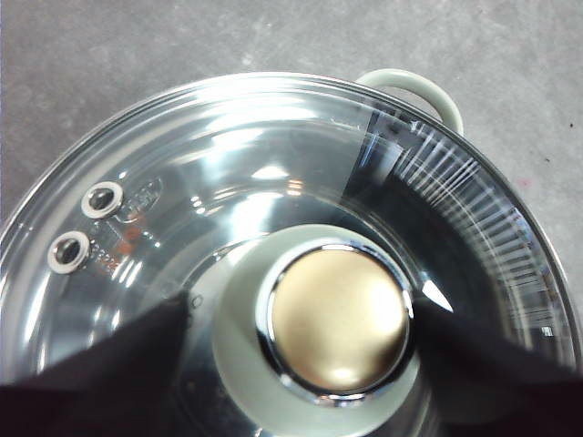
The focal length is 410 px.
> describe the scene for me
A pot with a clear glass lid sits on a speckled grey surface, seen from above. The lid has a round knob with a gold-toned top and a metal ring, plus two small ringed holes off to the left. Dark blurry shapes show at the lower left and lower right.
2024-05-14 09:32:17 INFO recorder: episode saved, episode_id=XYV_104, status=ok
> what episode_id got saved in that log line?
The episode_id is XYV_104.
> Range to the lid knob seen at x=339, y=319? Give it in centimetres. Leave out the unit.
11.4
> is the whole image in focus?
No, the lid is fairly clear but the dark shapes near the bottom corners are very blurred.
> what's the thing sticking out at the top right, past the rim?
It's a pale grey-green loop handle.
